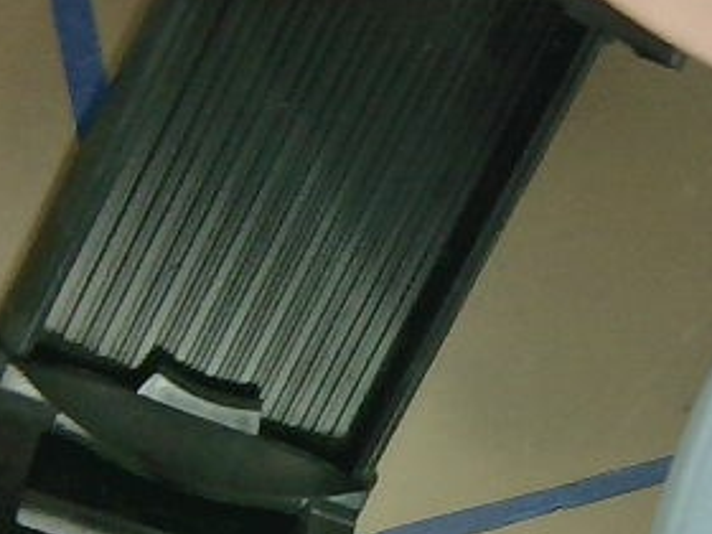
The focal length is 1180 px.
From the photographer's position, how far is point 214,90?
1.038 feet

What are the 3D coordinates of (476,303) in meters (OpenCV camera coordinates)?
(0.037, 0.011, 0.365)

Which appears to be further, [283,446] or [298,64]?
[283,446]

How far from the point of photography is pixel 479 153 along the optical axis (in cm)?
33.7

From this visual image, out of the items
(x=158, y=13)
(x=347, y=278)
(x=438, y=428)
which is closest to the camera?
(x=158, y=13)

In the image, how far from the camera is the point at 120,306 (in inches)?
12.92

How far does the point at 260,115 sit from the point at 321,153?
19 mm

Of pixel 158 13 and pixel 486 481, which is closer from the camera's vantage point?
pixel 158 13

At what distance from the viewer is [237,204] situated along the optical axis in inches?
12.87

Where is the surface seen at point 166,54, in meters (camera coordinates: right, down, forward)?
(-0.047, -0.053, 0.310)

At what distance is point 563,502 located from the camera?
391 mm

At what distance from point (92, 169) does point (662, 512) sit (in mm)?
206

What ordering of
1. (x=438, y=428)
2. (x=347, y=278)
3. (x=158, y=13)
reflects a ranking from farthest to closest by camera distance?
(x=438, y=428) → (x=347, y=278) → (x=158, y=13)

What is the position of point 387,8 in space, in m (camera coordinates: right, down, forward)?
(0.009, -0.069, 0.319)

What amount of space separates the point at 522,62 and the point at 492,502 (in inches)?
5.74

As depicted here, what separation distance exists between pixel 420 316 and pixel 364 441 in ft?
0.137

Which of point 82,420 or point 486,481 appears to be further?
point 486,481

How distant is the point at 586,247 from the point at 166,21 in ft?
0.473

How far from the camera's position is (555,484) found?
0.389 meters

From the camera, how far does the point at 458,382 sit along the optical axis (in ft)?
1.217

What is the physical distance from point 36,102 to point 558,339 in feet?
0.551

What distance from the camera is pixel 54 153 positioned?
1.079 ft

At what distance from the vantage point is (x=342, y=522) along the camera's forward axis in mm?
340
